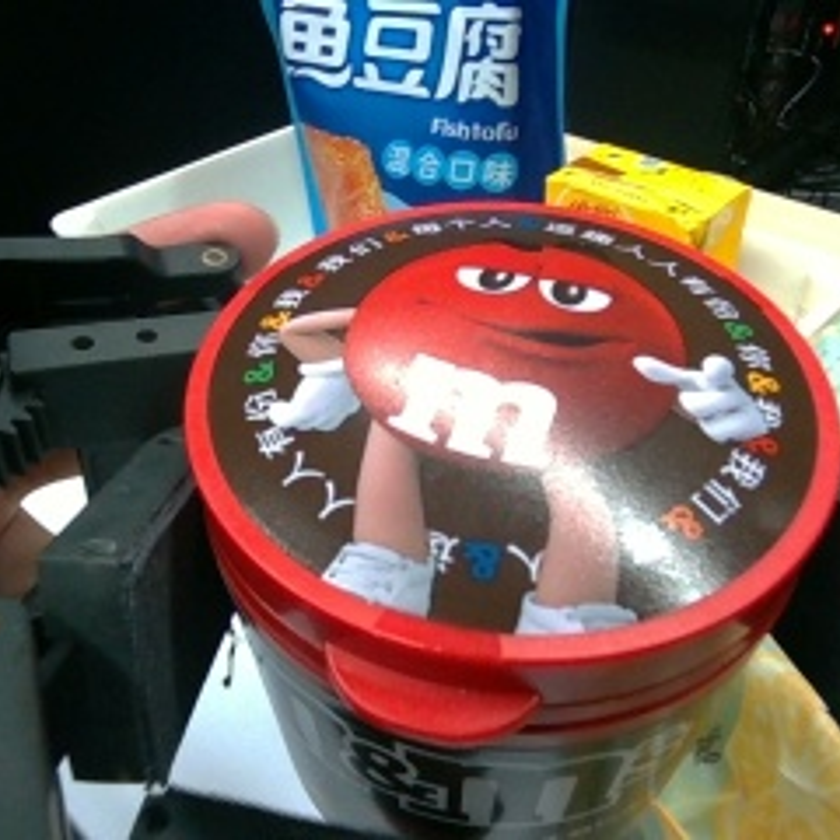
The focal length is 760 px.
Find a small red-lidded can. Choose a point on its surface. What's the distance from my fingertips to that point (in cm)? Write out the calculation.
Where the fingertips would meet: at (481, 464), depth ≈ 11.2 cm
Small red-lidded can: at (512, 421), depth ≈ 7.4 cm
Forward = object depth − fingertip depth = 7.4 − 11.2 = -3.8 cm
Right of the fingertips ≈ 0.0 cm
Down from the fingertips ≈ -0.6 cm
Straight-line distance = √(forward² + right² + down²) = √((-3.8)² + 0.0² + (-0.6)²) = 3.8 cm
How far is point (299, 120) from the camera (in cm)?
35.1
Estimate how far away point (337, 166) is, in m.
0.34
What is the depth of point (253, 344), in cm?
8.2
